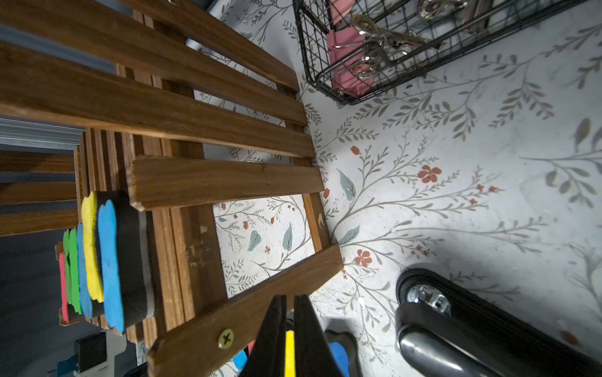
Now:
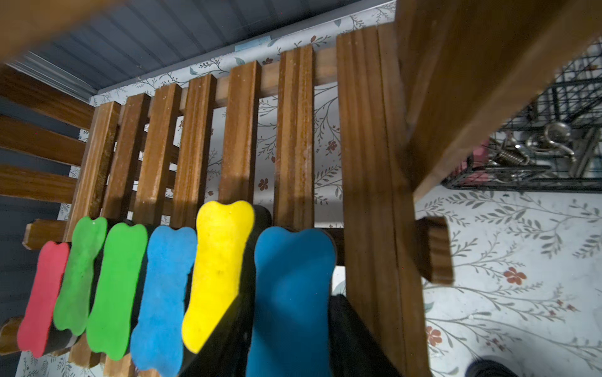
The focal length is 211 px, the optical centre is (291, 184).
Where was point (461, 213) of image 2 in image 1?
[369, 126]
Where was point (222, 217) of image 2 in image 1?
[86, 205]
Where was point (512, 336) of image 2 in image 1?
[434, 239]
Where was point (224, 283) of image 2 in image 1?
[90, 250]
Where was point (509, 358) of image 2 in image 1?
[435, 261]
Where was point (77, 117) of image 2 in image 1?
[63, 166]
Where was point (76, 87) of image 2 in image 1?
hidden
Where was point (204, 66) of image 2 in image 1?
hidden
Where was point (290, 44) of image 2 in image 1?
hidden
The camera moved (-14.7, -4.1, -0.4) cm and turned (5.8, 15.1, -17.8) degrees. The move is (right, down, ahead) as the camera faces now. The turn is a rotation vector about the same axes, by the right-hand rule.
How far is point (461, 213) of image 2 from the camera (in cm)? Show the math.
Match in image 1: (369, 126)
Lens distortion: small
Without the rotation = (369, 126) rotated by (-5.8, -15.1, 17.8) degrees = (320, 167)
Shift in x = 320 − 461 = -141 px
Pixels from centre = 320 − 291 = 29 px
Depth = (focal length × move right − pixels from centre × move ahead) ÷ shift = (211 × (-14.7) − 29 × (-0.4)) ÷ (-141) = (-3101.7 − (-11.6)) ÷ (-141) = -3090.1 ÷ (-141) = 21.9 cm
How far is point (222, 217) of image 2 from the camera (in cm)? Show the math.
Match in image 1: (86, 205)
Lens distortion: small
Without the rotation = (86, 205) rotated by (-5.8, -15.1, 17.8) degrees = (-62, 139)
Shift in x = -62 − 222 = -284 px
Pixels from centre = -62 − 291 = -353 px
Depth = (focal length × move right − pixels from centre × move ahead) ÷ shift = (211 × (-14.7) − (-353) × (-0.4)) ÷ (-284) = (-3101.7 − 141.2) ÷ (-284) = -3242.9 ÷ (-284) = 11.4 cm
